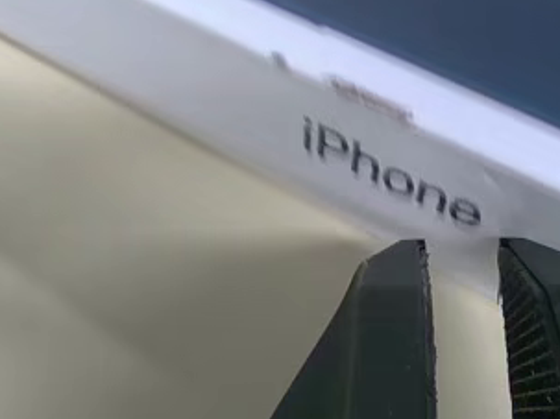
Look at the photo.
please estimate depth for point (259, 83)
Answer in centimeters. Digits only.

10.1

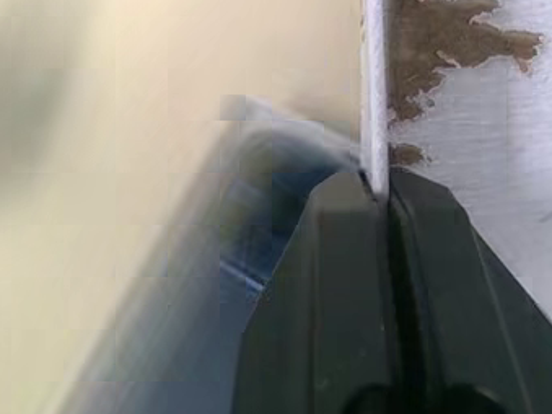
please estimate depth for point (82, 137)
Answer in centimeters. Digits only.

26.3

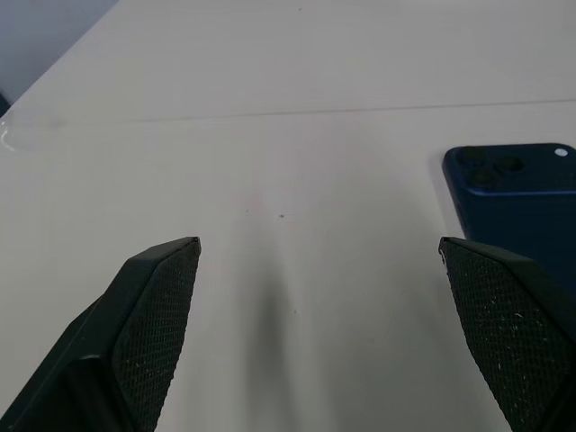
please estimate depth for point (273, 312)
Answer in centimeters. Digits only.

15.6

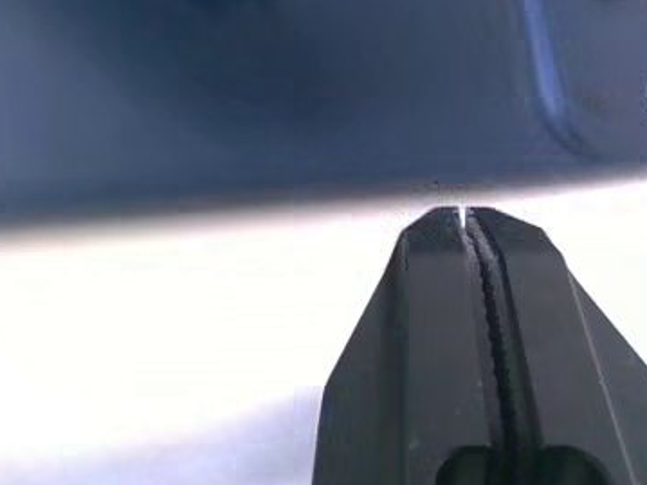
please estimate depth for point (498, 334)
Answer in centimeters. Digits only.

6.9

